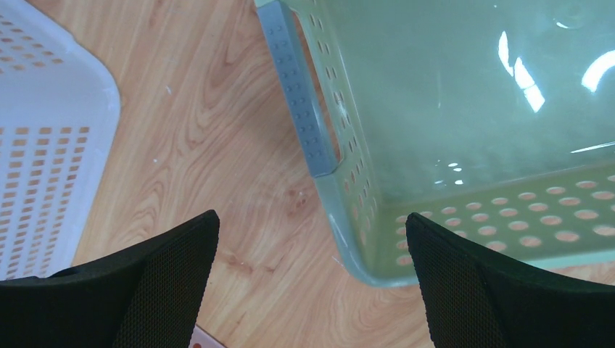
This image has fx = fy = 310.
Q1. Is the spot at (125, 197) at a shallower depth than the spot at (230, 164)? Reply YES or NO.
A1. NO

Q2. How far is the spot at (320, 260) away from the spot at (230, 164)? No need to be exact.
A2. 11 cm

Q3. At what distance from the camera does the spot at (555, 158) appear? No need to be exact.
A3. 20 cm

Q4. which is nearer, the spot at (320, 260) or the spot at (266, 61)
A4. the spot at (266, 61)

Q5. Depth reading at the spot at (272, 208)? No need to be exact.
A5. 26 cm

Q6. Is the spot at (548, 98) at less than 30 cm from the camera? Reply YES or NO.
A6. YES

